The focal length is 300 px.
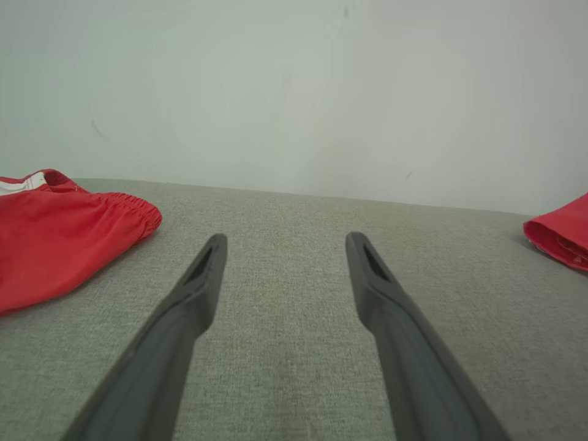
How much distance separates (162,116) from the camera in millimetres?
482

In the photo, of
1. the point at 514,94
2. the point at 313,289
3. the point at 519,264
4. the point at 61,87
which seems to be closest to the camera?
the point at 313,289

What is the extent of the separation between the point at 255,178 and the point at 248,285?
0.355 meters

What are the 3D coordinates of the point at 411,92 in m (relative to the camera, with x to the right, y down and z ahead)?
(0.198, -0.217, 0.506)

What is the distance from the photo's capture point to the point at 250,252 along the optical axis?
0.251 metres

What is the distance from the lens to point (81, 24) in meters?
0.412

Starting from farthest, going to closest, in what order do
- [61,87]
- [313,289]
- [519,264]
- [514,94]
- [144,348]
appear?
[514,94] > [61,87] > [519,264] > [313,289] > [144,348]

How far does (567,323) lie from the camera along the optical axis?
0.227m

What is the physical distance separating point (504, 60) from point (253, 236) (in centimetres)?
53.1

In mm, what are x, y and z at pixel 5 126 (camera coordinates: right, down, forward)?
(-486, -158, 462)

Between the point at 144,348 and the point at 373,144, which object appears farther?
the point at 373,144

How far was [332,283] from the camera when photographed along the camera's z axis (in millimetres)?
230

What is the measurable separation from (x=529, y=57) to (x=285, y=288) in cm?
58.9

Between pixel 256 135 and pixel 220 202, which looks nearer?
pixel 220 202

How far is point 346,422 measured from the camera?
148 mm

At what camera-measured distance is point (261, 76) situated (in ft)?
1.545

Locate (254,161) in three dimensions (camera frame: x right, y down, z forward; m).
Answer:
(-0.072, -0.107, 0.532)

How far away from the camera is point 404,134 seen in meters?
0.539

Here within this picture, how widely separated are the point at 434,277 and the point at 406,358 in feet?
0.697

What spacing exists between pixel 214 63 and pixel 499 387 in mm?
506

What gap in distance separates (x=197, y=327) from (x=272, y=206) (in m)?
0.271

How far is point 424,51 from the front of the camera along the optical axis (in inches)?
18.77
